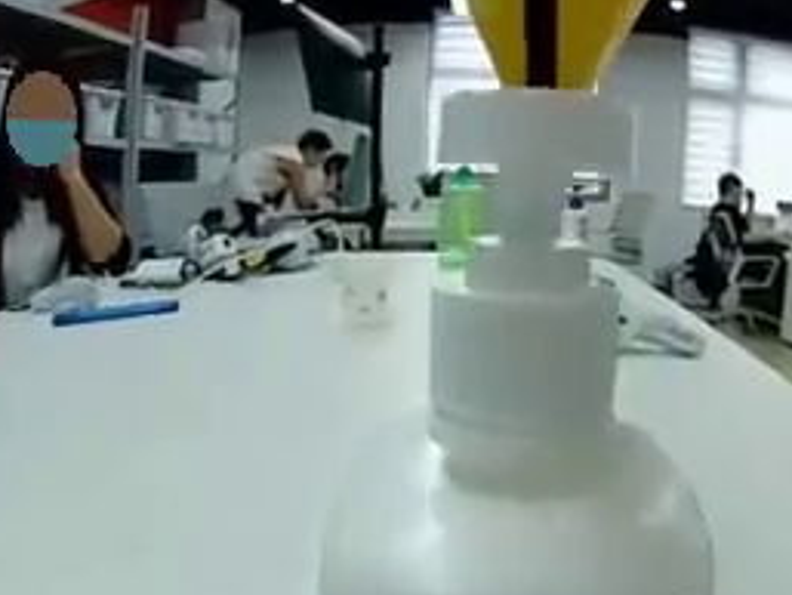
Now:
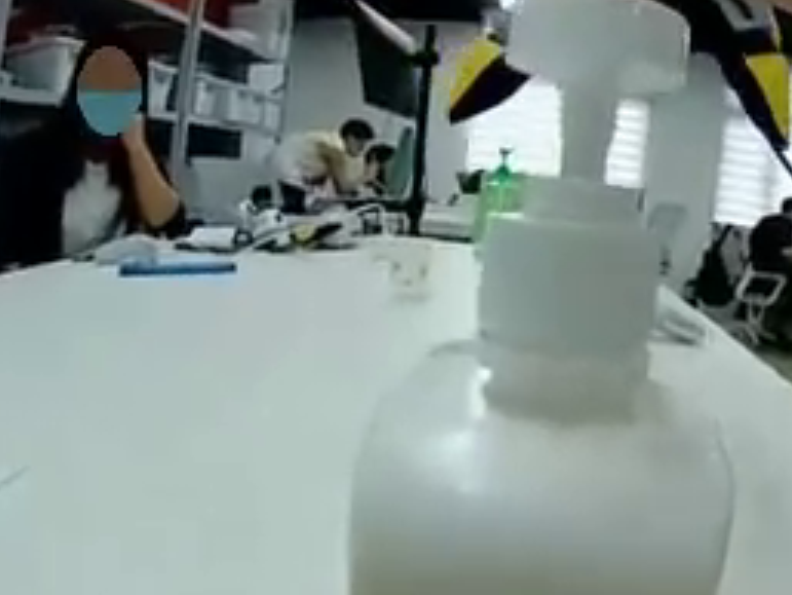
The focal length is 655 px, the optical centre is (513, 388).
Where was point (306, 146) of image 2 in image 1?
[263, 161]
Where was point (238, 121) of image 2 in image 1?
[191, 142]
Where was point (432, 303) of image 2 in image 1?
[395, 329]
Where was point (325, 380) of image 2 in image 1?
[264, 454]
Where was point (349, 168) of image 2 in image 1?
[309, 180]
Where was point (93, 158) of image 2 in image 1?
[30, 195]
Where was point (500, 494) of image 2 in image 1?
moved
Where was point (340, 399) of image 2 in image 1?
[282, 480]
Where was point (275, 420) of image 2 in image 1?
[200, 524]
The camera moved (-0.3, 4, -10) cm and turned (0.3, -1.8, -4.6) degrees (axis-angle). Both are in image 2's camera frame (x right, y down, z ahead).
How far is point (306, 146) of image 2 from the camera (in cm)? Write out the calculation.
In image 1: (263, 161)
Lens distortion: too large to triangulate
Estimated depth ≈ 398.5 cm
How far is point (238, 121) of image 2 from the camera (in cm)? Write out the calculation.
In image 1: (191, 142)
Lens distortion: too large to triangulate
Estimated depth ≈ 356.6 cm
